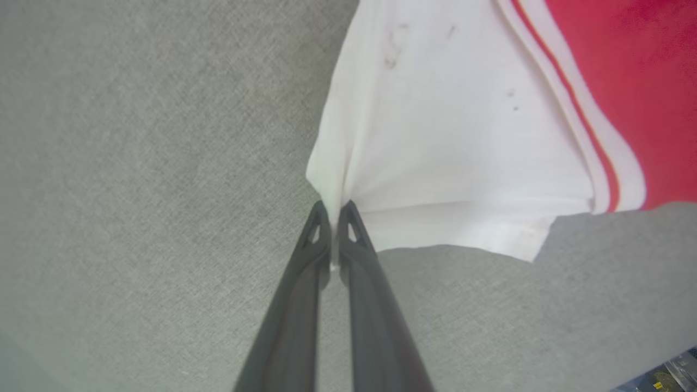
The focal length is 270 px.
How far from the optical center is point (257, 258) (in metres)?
0.146

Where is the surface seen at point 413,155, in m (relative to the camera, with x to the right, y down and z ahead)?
(0.029, -0.014, 0.117)

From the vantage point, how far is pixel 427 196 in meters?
0.124

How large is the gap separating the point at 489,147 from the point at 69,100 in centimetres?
22.1

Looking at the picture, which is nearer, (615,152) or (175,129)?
(615,152)

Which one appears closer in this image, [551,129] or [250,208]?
[551,129]

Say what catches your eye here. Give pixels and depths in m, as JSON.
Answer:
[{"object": "white sleeve", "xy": [451, 135], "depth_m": 0.115}]

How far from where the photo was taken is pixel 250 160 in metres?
0.131

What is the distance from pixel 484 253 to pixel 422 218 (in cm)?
3.6

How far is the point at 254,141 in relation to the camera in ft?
0.419

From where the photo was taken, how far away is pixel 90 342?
0.197 m

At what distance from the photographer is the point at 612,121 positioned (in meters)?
0.106

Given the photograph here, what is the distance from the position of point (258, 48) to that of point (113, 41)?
3.17 inches

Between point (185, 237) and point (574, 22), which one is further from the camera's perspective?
point (185, 237)

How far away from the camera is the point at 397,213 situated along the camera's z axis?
0.127 metres

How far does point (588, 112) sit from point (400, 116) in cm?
7.8

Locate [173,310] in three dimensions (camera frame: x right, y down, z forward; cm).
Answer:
(-11.2, 8.0, 16.8)

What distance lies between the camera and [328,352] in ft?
0.522
